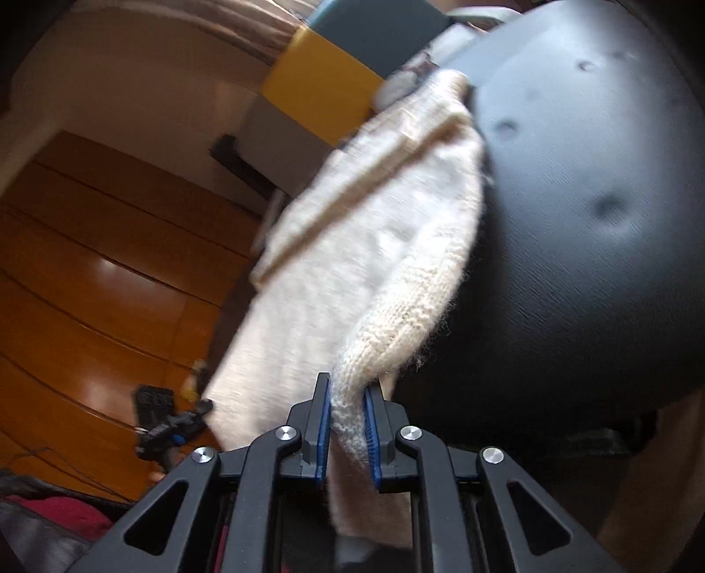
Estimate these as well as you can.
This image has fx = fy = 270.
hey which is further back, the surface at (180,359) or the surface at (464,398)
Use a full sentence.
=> Between the surface at (180,359) and the surface at (464,398), the greater distance from the camera belongs to the surface at (180,359).
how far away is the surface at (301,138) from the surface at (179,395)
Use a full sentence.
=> The Euclidean distance from the surface at (179,395) to the surface at (301,138) measures 134.6 cm.
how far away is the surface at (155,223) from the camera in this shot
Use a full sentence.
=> The estimated depth of the surface at (155,223) from the camera is 127.6 cm.
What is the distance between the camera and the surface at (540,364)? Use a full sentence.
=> The distance from the camera to the surface at (540,364) is 11.0 cm.
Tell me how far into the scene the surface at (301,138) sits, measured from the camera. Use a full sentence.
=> From the lens, the surface at (301,138) is about 100.8 cm away.
